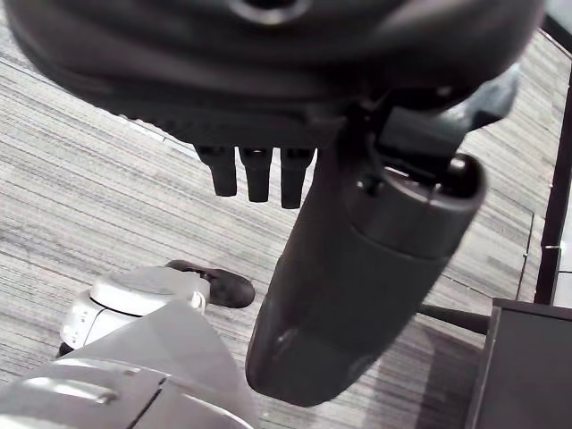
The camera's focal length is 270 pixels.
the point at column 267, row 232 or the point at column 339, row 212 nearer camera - The point at column 339, row 212
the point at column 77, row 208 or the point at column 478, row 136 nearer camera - The point at column 77, row 208
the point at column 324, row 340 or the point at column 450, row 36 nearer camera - The point at column 450, row 36
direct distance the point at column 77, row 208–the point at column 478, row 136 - 112.5 cm
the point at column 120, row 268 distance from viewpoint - 55.3 cm
